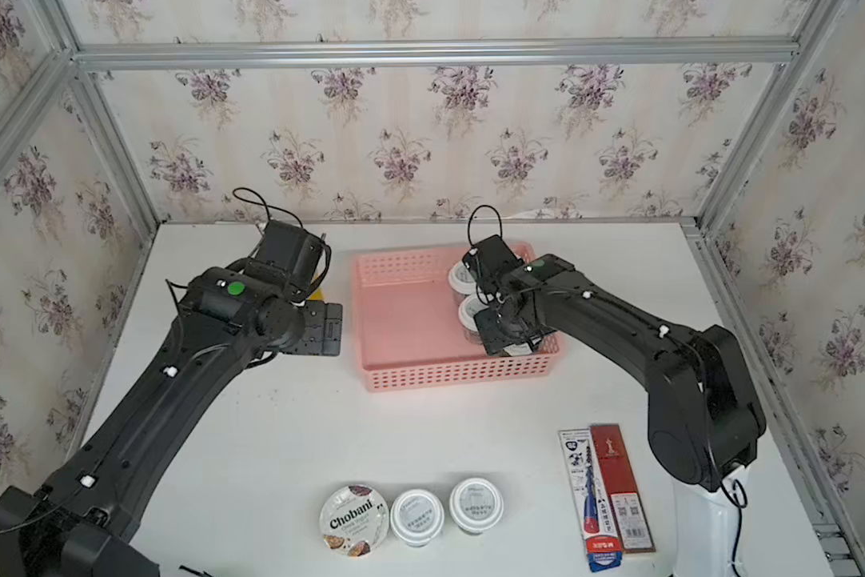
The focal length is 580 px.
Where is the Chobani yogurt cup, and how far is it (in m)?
(354, 520), 0.797 m
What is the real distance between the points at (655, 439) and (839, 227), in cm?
62.0
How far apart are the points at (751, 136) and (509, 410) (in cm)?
69.0
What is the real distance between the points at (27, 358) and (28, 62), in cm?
44.4
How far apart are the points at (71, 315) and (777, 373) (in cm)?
125.0
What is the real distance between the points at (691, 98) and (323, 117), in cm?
67.7
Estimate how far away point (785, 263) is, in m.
1.049
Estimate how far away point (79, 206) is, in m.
1.022
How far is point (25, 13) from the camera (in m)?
0.868
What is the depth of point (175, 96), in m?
1.031
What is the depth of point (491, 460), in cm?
90.8
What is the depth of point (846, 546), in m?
0.847
